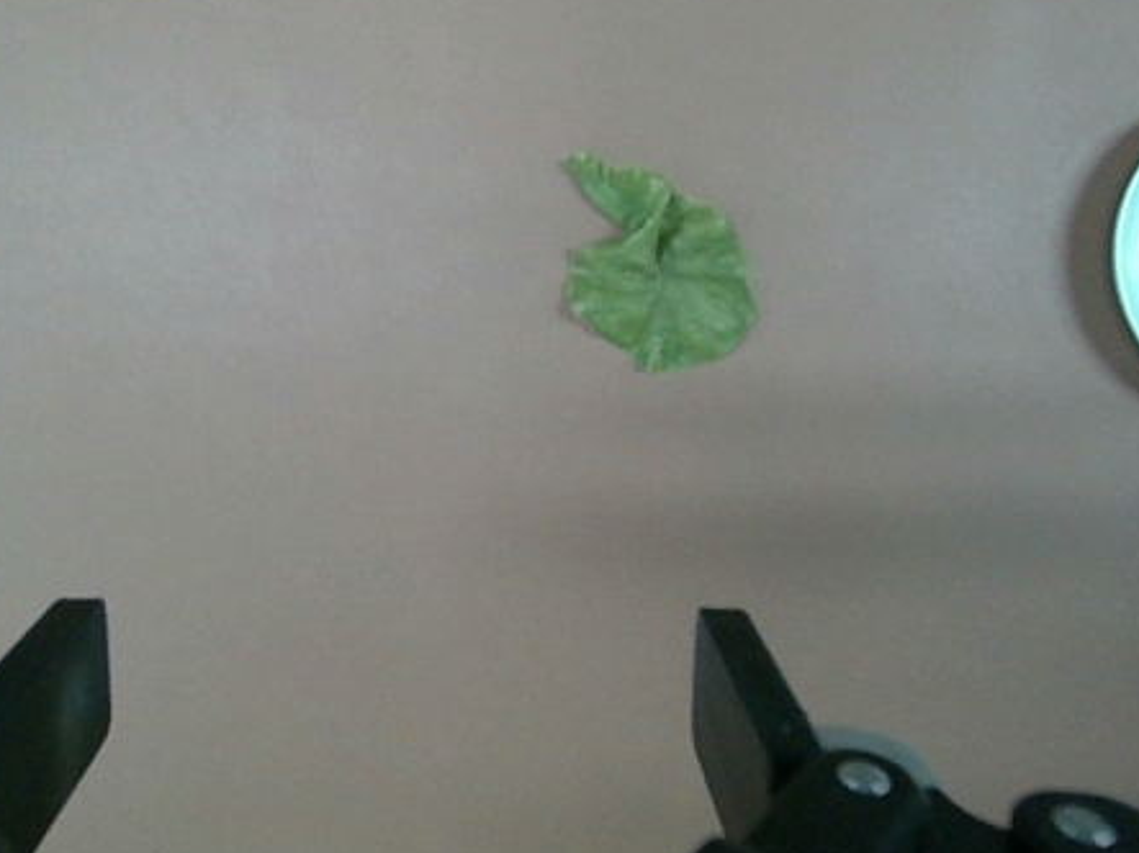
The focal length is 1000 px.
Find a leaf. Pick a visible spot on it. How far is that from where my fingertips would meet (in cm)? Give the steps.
Where the fingertips would meet: at (403, 657), depth ≈ 16.4 cm
Leaf: at (659, 289), depth ≈ 60.9 cm
Ahead = object depth - fingertip depth = 60.9 - 16.4 = 44.5 cm
Right of the fingertips ≈ 12.8 cm
Down from the fingertips ≈ -5.7 cm
Straight-line distance = sqrt(ahead^2 + right^2 + down^2) = sqrt(44.5^2 + 12.8^2 + (-5.7)^2) = 46.7 cm
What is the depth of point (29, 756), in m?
0.125
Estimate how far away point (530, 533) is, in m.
0.618
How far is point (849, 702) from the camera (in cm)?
61.1
